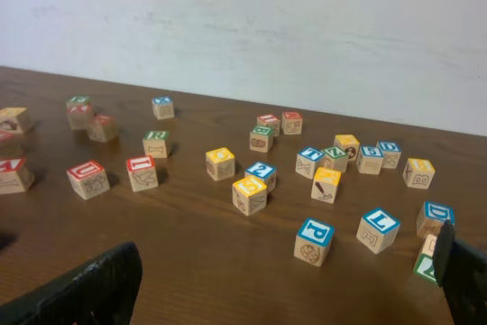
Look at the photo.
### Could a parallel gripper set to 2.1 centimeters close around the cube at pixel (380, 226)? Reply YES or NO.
NO.

